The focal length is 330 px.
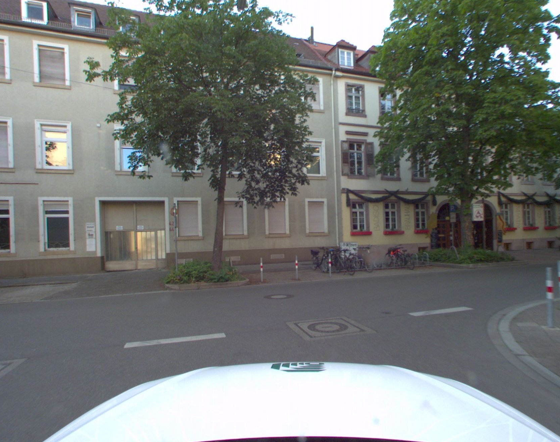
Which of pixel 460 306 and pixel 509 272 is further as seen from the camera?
pixel 509 272

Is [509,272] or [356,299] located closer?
[356,299]

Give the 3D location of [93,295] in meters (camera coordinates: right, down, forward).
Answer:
(-6.11, 2.44, 10.90)

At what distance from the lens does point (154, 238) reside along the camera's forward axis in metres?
18.0

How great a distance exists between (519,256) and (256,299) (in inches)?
719

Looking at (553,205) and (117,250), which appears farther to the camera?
(553,205)

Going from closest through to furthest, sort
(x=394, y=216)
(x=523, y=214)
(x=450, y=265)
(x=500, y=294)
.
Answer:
1. (x=500, y=294)
2. (x=450, y=265)
3. (x=394, y=216)
4. (x=523, y=214)

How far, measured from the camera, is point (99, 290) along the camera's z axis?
1192 cm

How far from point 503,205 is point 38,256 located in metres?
30.0

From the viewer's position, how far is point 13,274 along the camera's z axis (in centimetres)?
1570

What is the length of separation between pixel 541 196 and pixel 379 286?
24.1 metres

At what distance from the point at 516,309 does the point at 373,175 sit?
15.7 meters

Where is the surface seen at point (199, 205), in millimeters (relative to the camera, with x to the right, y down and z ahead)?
(-4357, -802, 18211)

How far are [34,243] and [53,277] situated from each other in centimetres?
192

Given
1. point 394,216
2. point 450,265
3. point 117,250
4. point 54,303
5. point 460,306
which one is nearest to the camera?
point 460,306

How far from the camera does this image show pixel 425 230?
71.8 ft

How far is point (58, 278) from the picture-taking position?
15329 mm

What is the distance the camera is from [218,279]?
38.9ft

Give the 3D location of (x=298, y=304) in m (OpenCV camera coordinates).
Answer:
(0.46, 1.95, 7.54)

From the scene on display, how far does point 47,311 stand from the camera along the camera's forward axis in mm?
8069

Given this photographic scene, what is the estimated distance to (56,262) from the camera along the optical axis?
16.2 metres

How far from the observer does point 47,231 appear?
16520mm

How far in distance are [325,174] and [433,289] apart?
1251 centimetres
